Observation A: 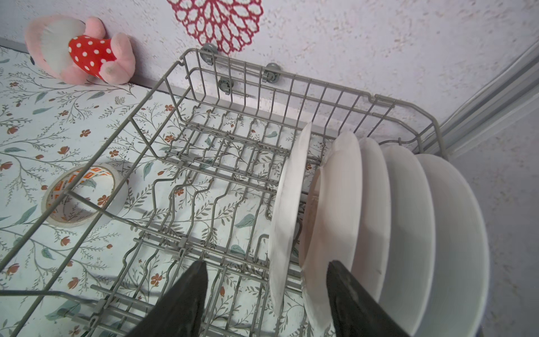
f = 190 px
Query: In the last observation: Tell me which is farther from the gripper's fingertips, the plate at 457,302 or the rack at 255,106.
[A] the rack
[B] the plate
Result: A
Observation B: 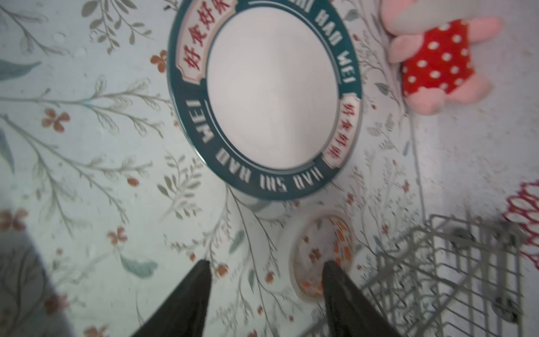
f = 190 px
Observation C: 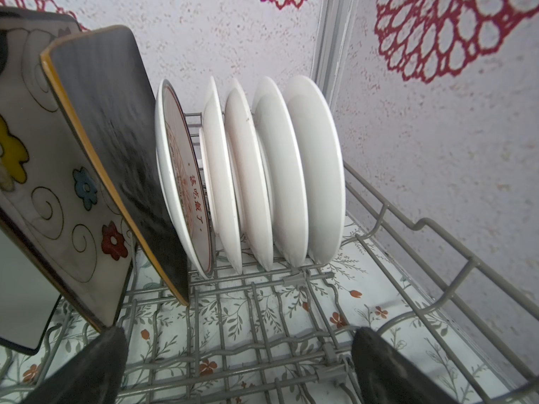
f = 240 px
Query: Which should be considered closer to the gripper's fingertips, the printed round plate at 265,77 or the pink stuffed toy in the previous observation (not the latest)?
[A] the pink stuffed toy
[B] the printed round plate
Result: B
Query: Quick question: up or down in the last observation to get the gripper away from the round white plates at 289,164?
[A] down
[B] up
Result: A
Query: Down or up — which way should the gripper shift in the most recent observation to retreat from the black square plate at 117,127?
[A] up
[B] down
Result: B
